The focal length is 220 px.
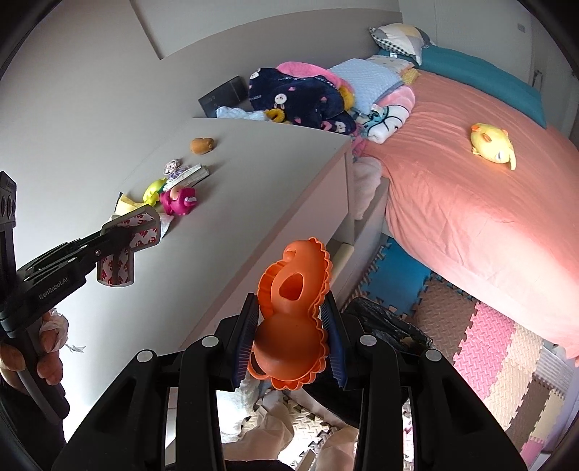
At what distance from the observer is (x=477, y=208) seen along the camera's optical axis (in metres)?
0.490

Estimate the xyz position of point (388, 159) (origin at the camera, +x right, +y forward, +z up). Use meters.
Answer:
(0.321, 0.630, 0.270)

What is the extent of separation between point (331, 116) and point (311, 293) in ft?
1.796

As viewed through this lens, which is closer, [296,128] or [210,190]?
[210,190]

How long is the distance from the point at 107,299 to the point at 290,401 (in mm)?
771

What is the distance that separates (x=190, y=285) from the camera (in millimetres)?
238

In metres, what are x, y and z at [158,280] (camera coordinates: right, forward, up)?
(-0.172, 0.254, -0.048)

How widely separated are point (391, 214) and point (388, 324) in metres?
0.385

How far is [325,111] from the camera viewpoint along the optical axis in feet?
1.600

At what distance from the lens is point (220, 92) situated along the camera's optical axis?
55.0cm

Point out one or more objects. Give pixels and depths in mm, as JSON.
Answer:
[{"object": "black bag", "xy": [391, 322], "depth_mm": 646}, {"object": "counter", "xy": [253, 188], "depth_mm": 291}]

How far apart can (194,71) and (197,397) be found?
723 mm

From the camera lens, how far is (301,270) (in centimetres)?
11.2

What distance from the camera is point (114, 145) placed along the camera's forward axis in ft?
1.305

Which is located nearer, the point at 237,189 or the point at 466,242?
the point at 237,189

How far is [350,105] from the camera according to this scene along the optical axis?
57.2 cm

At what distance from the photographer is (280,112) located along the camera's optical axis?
50.1cm

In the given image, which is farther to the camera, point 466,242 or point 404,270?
point 404,270
